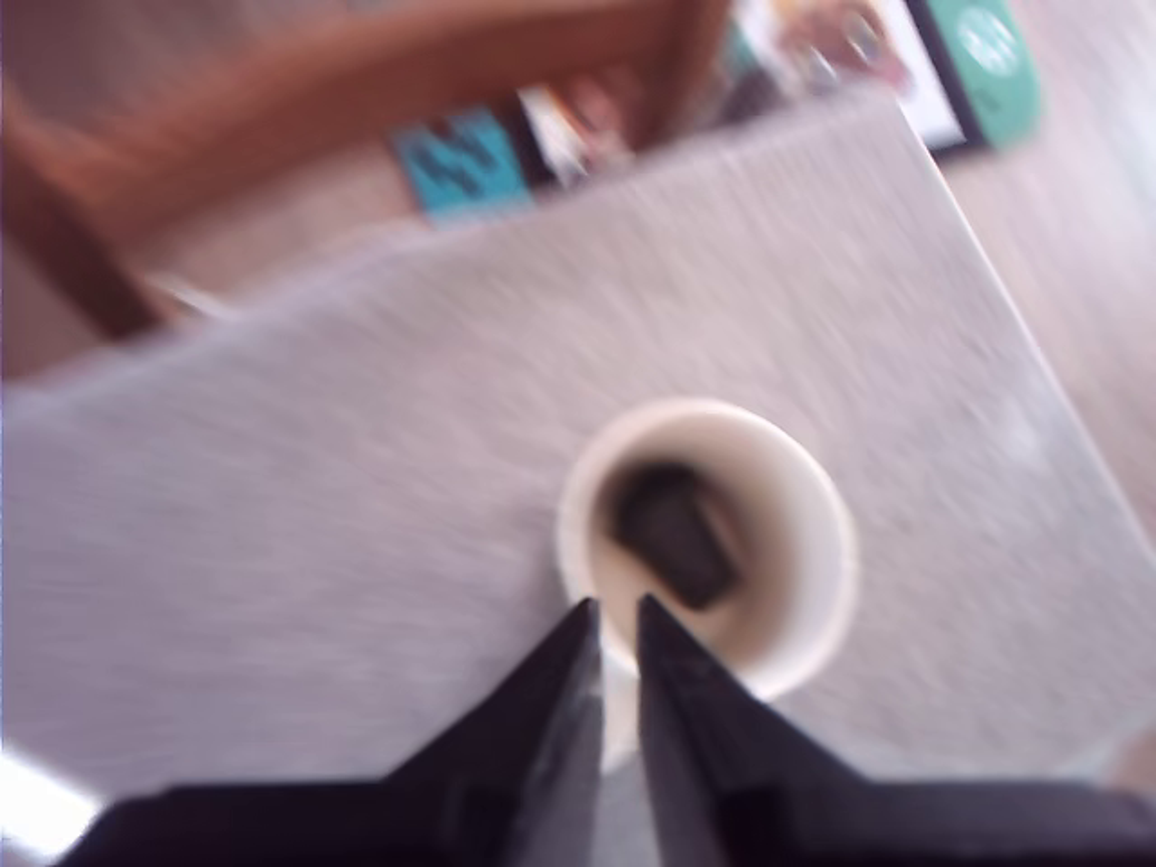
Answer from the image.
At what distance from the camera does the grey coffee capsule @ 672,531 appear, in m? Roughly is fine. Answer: Approx. 0.30 m
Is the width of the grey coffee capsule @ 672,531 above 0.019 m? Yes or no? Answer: Yes
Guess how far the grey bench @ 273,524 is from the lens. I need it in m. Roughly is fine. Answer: Approx. 0.28 m
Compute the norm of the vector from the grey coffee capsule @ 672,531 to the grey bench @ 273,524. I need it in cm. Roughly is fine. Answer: Approx. 14 cm
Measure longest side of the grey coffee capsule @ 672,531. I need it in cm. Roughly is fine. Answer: Approx. 5 cm
